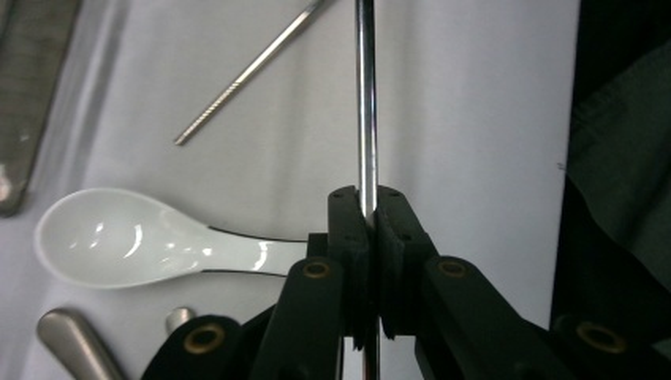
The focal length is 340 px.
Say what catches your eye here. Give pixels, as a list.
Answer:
- chopstick [364,95]

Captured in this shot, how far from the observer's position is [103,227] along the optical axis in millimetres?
149

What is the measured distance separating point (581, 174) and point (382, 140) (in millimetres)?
130

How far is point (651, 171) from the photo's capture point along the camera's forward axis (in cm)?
19.0

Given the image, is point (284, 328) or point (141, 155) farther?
point (141, 155)

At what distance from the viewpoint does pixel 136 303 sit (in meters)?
0.153

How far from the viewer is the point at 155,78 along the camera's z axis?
0.556 feet

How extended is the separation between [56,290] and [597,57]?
12.54 inches

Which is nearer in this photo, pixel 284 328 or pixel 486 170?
pixel 284 328

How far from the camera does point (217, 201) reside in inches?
6.20

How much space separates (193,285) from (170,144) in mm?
67

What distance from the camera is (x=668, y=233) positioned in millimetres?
177

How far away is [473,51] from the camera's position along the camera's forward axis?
15.9 cm

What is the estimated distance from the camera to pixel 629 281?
0.180m

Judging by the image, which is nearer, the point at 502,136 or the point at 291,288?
the point at 291,288

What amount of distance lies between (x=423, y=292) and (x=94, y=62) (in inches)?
7.66

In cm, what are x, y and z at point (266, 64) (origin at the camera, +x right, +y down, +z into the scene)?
(-3.3, -6.1, 16.6)

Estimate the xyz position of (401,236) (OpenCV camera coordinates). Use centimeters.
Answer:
(1.5, 1.0, 7.8)
